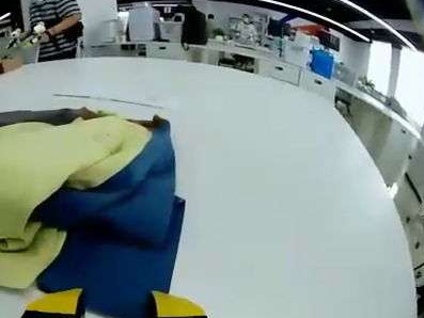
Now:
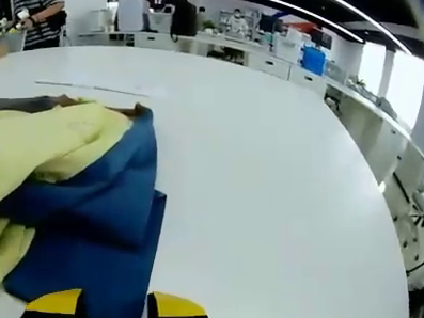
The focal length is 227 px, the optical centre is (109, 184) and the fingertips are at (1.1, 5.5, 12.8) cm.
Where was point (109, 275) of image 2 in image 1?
[136, 272]
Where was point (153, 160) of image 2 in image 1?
[171, 169]
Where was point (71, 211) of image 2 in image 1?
[97, 216]
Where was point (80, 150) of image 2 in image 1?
[106, 161]
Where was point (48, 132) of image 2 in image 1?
[75, 144]
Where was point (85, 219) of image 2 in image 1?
[111, 222]
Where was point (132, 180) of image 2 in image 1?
[154, 188]
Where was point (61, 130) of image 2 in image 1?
[87, 142]
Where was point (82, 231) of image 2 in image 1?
[109, 233]
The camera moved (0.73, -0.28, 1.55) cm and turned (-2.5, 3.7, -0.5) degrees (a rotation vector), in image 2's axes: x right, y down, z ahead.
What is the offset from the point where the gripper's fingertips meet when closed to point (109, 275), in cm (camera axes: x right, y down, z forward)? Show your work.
Match in image 1: (136, 272)
Lens distortion: small
With the camera's turn undone = (136, 272) rotated by (2.5, -3.7, 0.5) degrees = (120, 261)
Shift in y = 261 - 275 = -14 px
Pixels from centre = 261 - 184 = 77 px
Depth = (focal length * move down - pixels from centre * move ahead) / shift = (227 * (-0.28) - 77 * 1.55) / (-14) = (-63.56 - 119.35) / (-14) = -182.91 / (-14) = 13.1 cm
Right of the camera ≈ 0.0 cm
Down from the camera ≈ 5.5 cm
Offset = (right, down, depth) - fingertips = (0.0, 5.5, 13.1) - (1.1, 5.5, 12.8) = (-1.1, 0.0, 0.3) cm
Between the fingers? yes
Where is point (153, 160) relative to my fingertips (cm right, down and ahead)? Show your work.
Match in image 1: (171, 169)
Lens distortion: small
With the camera's turn undone = (171, 169) rotated by (2.5, -3.7, 0.5) degrees = (156, 160)
Shift in x = 156 - 153 = 3 px, too small to triangulate
Estimated depth ≈ 18.8 cm
Right of the camera = (x - centre x) * depth / focal length = (153 - 109) * 18.8 / 227 = 3.6 cm
Down from the camera = (y - centre y) * depth / focal length = (160 - 184) * 18.8 / 227 = -2.0 cm
Offset = (right, down, depth) - fingertips = (3.6, -2.0, 18.8) - (1.1, 5.5, 12.8) = (2.5, -7.5, 6.0) cm
Between the fingers? no
